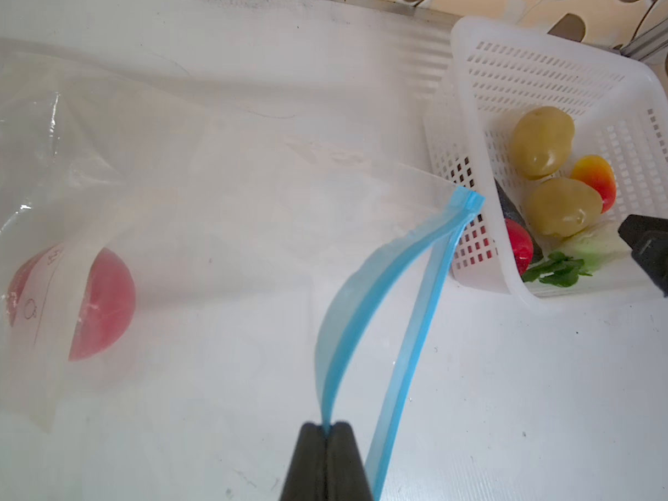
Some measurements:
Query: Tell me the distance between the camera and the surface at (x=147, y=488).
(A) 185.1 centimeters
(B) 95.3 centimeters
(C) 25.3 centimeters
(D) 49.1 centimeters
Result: C
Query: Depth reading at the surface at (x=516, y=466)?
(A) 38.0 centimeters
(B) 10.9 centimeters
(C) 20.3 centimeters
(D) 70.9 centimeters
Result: A
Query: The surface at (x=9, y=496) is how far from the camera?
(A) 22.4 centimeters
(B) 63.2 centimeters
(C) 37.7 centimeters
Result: A
